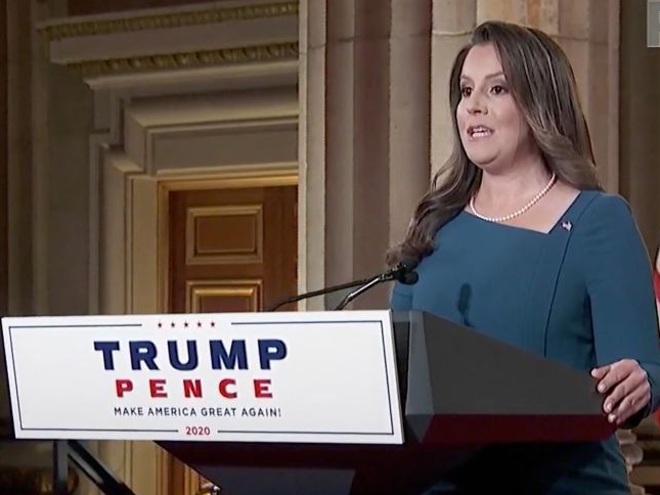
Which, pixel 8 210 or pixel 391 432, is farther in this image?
pixel 8 210

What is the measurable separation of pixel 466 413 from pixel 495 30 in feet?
2.38

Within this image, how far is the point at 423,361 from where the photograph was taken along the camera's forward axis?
2.17 metres

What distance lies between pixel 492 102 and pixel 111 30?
25.1 feet

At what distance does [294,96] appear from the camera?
9.67m

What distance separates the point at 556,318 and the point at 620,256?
0.42 feet

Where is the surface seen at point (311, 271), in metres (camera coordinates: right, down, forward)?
(-0.07, 0.09, 6.81)

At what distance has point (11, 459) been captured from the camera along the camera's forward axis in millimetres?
9891

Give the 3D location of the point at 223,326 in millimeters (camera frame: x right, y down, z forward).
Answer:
(-128, 96, 2249)

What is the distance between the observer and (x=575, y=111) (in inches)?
108

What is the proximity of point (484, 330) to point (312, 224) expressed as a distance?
13.5 feet

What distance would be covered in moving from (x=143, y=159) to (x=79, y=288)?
82cm

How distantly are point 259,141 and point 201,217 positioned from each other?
82 centimetres

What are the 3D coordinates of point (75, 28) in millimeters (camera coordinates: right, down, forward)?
(-1406, -1211, 10300)

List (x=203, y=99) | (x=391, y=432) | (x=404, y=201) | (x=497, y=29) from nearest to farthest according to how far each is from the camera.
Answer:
(x=391, y=432) → (x=497, y=29) → (x=404, y=201) → (x=203, y=99)

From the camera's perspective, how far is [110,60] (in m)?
10.3

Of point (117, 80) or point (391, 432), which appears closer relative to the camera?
point (391, 432)

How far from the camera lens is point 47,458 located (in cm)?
987

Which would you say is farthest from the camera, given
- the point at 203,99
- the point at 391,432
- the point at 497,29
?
the point at 203,99

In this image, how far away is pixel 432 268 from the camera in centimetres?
276

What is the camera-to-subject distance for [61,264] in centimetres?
1058

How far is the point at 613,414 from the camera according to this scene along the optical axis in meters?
2.50

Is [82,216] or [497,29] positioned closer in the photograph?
[497,29]
